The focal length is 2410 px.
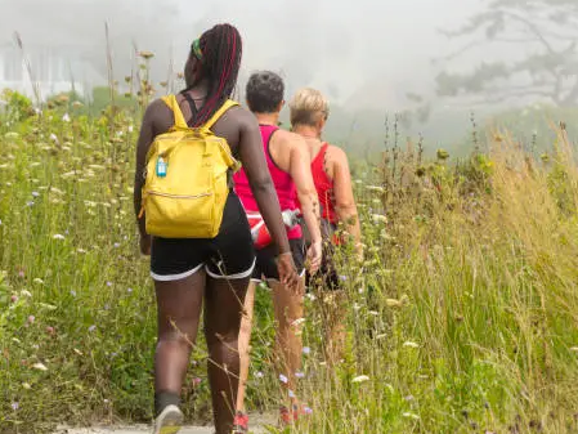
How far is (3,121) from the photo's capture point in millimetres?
27629

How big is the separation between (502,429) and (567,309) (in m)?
3.94

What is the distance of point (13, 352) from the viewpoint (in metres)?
12.3

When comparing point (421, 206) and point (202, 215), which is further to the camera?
point (421, 206)

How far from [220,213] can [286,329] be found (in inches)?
72.4

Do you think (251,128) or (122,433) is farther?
(122,433)

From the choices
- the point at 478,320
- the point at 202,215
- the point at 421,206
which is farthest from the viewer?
the point at 421,206

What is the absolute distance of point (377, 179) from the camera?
20.1 m

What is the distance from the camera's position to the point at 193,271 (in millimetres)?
12045

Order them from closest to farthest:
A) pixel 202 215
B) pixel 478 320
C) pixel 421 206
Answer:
pixel 202 215 < pixel 478 320 < pixel 421 206

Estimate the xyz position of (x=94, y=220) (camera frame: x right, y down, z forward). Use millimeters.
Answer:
(-1386, 28, 17209)

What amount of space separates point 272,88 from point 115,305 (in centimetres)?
263

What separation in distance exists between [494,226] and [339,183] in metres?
2.61

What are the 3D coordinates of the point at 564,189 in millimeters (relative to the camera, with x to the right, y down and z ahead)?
(2202, -216, 19312)

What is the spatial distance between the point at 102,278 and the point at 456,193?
9.65 ft

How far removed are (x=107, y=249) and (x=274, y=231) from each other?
162 inches

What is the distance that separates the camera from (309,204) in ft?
43.9

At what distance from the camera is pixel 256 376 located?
44.5ft

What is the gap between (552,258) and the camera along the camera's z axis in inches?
550

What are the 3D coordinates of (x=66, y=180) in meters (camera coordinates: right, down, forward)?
(-1.68, -0.27, 18.24)

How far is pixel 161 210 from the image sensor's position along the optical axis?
11.6 m

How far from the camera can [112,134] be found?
762 inches

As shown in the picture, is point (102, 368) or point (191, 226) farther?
point (102, 368)
